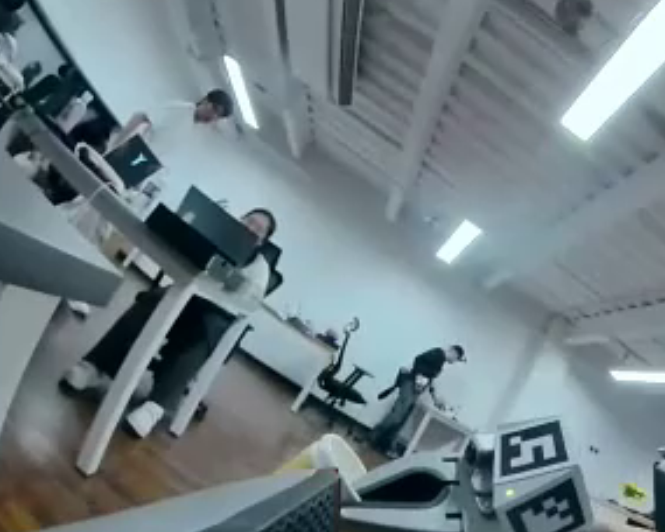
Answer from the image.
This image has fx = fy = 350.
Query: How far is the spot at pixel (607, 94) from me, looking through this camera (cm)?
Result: 121.0
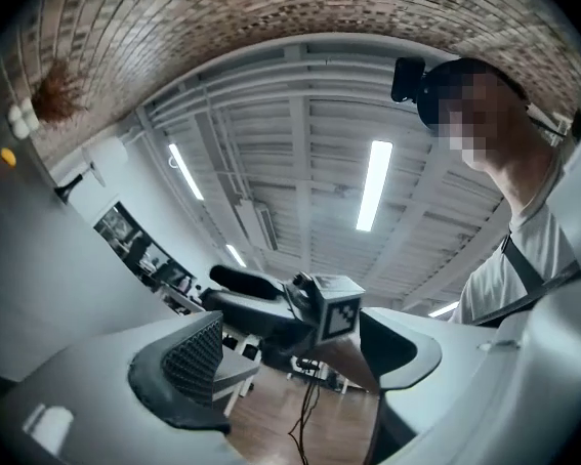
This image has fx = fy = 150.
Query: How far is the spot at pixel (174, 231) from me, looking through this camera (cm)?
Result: 374.9
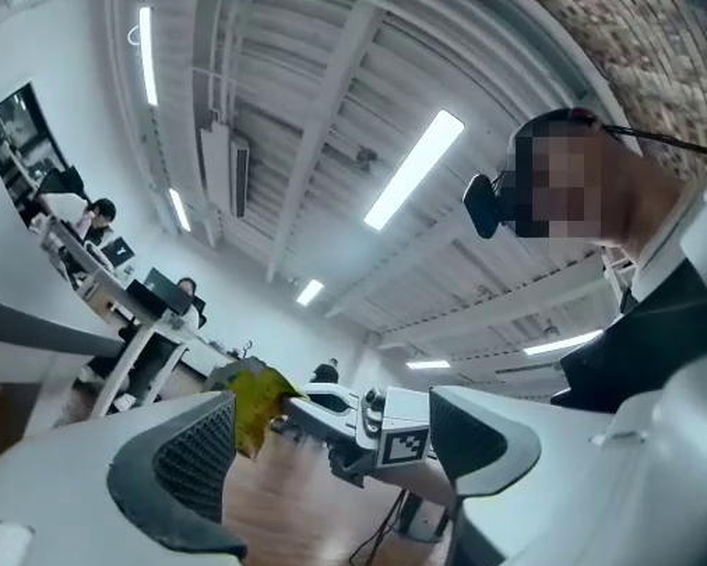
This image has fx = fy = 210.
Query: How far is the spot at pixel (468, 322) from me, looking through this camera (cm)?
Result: 316.8
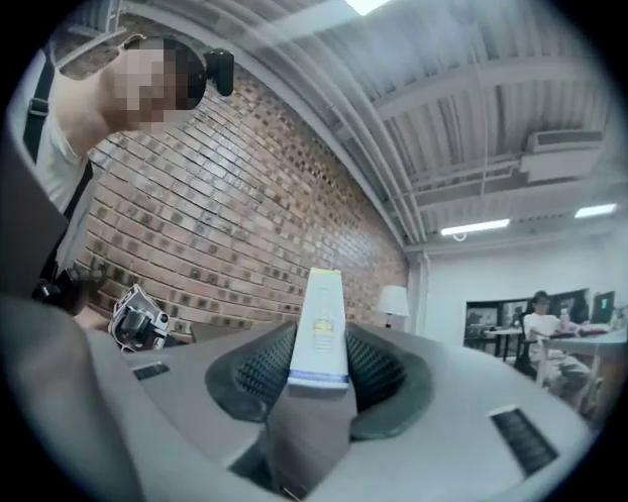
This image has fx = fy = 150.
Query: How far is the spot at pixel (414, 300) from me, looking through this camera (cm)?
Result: 318.1
